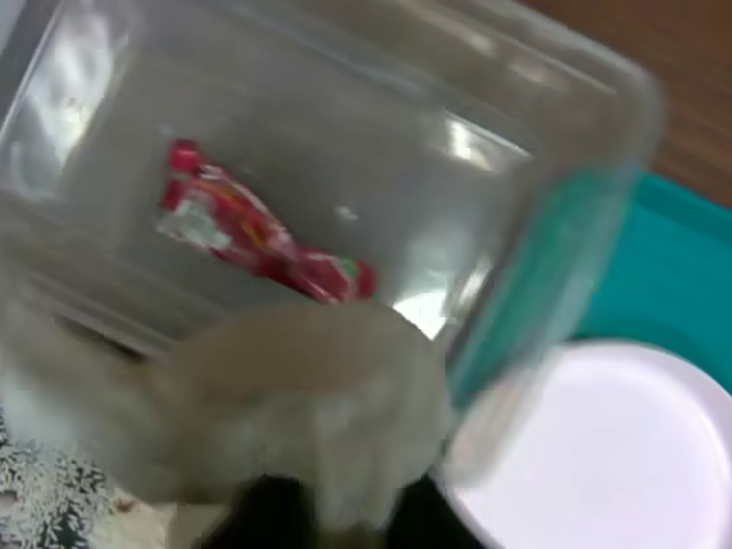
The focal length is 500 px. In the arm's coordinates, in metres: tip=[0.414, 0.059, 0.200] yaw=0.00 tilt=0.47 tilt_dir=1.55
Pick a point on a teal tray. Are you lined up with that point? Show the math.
Teal tray: at (715, 292)
Where the gripper would land: (342, 336)
Gap right in the image: about 0.228 m
Gap up in the image: about 0.030 m
Image right, in the arm's axes = (cos(yaw), sin(yaw)) = (cos(0.00), sin(0.00)) = (1.000, 0.000)
Image up, in the arm's axes = (-sin(yaw), cos(yaw)) = (0.000, 1.000)
Move = gap right * image right + gap up * image up = 0.228 * (1.000, 0.000) + 0.030 * (0.000, 1.000) = (0.228, 0.030) m
New position = tip + move = (0.414, 0.059) + (0.228, 0.030) = (0.642, 0.089) m
Length of the move = sqrt(0.228^2 + 0.030^2) = 0.230 m
Lined up (within 0.02 m)? 0.230 >= 0.02, so no
